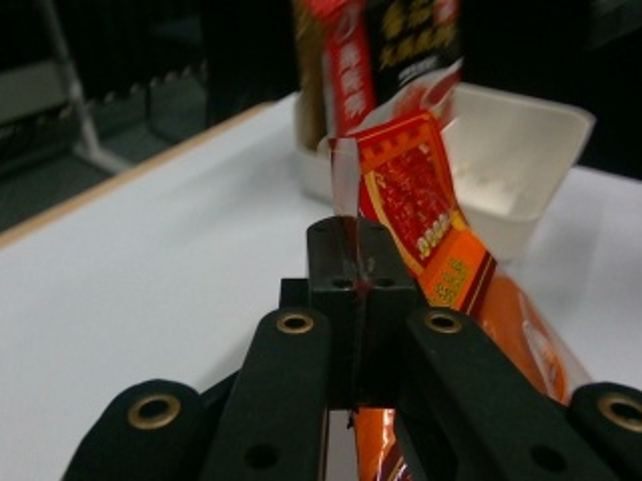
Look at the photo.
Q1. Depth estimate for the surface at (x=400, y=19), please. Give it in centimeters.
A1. 34.0

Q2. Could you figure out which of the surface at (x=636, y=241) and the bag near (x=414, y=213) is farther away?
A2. surface at (x=636, y=241)

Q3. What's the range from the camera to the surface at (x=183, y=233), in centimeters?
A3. 38.5

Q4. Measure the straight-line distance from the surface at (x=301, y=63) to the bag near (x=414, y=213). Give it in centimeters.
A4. 23.9

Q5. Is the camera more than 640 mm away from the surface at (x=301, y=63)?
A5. no

